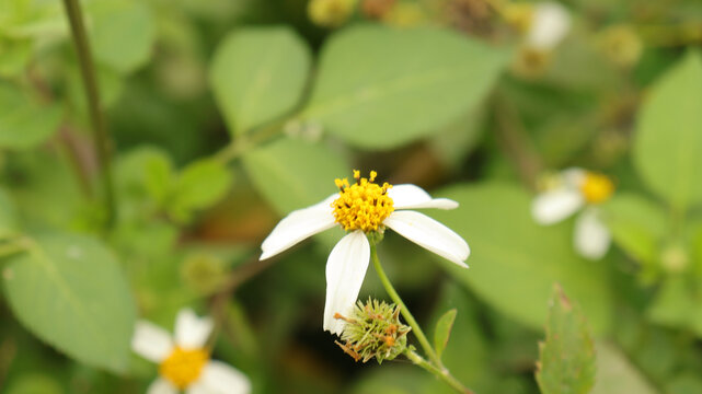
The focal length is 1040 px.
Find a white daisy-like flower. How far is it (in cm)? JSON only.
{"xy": [364, 221], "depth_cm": 15.1}
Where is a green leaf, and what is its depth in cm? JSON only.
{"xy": [398, 82], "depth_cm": 21.0}
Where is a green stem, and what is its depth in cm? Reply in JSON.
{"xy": [404, 310], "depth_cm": 14.2}
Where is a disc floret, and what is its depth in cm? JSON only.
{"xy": [363, 204], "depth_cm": 15.2}
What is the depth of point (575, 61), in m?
0.27
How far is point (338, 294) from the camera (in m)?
0.14
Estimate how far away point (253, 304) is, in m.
0.28
